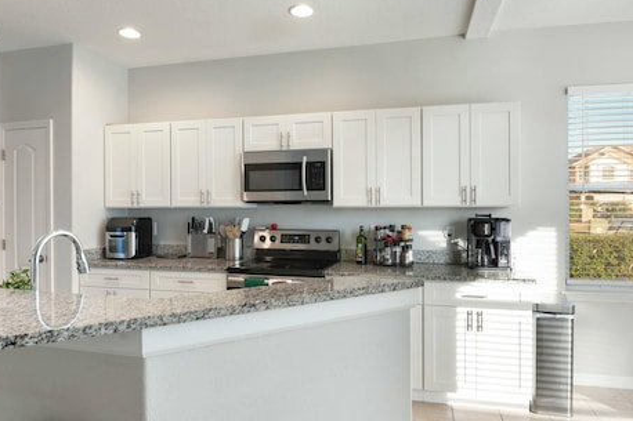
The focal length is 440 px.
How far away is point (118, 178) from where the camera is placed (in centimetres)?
400

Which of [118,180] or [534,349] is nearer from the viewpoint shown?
[534,349]

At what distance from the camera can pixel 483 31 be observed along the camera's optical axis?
337 centimetres

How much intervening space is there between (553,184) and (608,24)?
1263 millimetres

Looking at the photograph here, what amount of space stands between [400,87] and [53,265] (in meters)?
3.34

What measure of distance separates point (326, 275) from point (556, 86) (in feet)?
7.54

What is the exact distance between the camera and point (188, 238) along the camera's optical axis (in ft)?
13.3

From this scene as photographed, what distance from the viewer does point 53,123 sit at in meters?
3.75

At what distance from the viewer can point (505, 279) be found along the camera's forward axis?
2.97 metres

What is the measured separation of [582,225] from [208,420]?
3.29 meters

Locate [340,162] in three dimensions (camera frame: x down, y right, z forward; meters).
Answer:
(-0.39, 0.19, 3.51)

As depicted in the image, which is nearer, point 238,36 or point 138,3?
point 138,3

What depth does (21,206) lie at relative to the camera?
12.6 feet

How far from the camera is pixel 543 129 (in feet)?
11.3

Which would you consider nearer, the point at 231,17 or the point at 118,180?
the point at 231,17

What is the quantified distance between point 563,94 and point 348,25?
68.2 inches

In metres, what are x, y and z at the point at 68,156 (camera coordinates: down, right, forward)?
(-0.46, -2.10, 3.71)

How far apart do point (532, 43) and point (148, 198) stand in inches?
136

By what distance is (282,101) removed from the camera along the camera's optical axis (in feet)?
12.9

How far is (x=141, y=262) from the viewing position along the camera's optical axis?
3.70 meters

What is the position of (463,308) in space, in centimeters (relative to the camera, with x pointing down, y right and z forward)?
(67, 100, 302)
